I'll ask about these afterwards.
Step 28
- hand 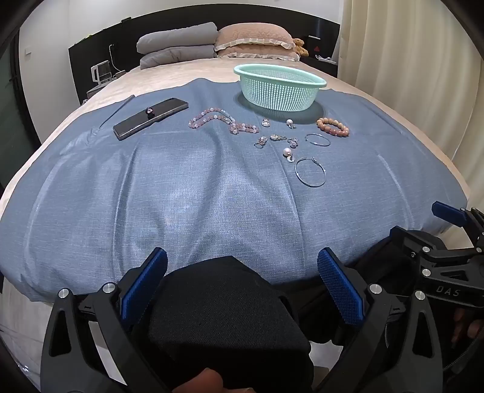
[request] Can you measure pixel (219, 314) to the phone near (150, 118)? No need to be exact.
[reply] 14 inches
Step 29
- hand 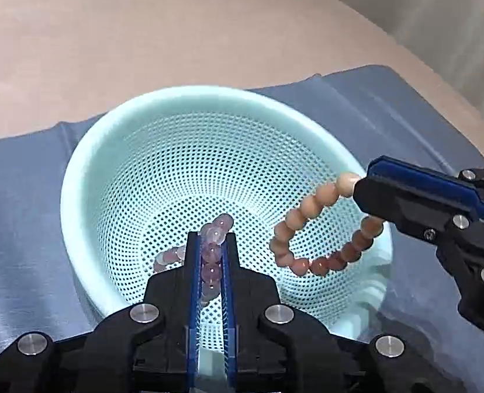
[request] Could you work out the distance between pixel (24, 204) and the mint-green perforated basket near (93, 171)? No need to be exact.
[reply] 3 inches
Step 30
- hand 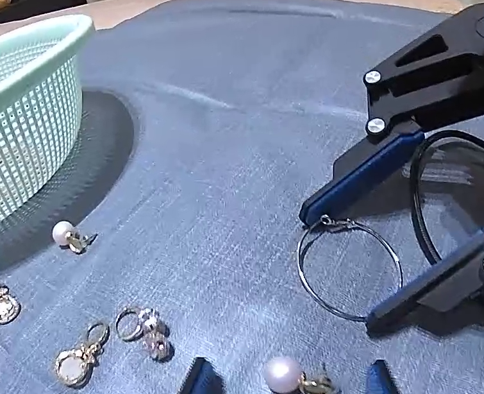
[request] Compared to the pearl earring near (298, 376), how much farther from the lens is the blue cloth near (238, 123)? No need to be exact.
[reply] 5 inches
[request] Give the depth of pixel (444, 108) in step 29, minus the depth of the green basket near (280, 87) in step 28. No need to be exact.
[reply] 11 inches
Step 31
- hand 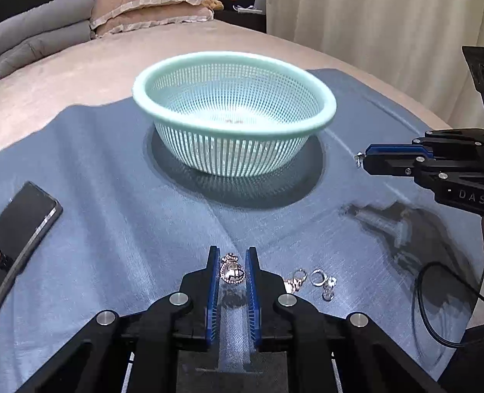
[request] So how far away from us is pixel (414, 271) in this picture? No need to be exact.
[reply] 7 inches
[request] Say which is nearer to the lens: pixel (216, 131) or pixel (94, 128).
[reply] Pixel (216, 131)
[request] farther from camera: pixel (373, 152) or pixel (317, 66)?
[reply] Pixel (317, 66)
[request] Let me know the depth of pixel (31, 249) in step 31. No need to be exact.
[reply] 5 inches
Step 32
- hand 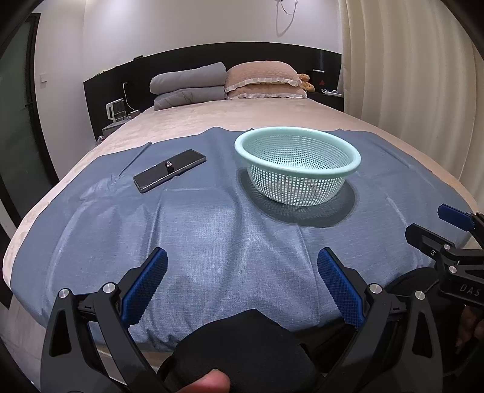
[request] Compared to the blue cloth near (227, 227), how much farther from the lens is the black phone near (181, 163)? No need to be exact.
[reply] 6 inches
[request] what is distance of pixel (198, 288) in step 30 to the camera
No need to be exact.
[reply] 5 inches
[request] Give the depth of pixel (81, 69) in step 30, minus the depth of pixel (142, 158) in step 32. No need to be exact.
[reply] -4 inches
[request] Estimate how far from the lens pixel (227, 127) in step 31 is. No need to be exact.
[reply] 6 inches
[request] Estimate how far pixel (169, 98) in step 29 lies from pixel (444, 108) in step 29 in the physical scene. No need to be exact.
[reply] 21 inches
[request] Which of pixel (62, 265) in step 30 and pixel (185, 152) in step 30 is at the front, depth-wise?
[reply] Pixel (62, 265) in step 30
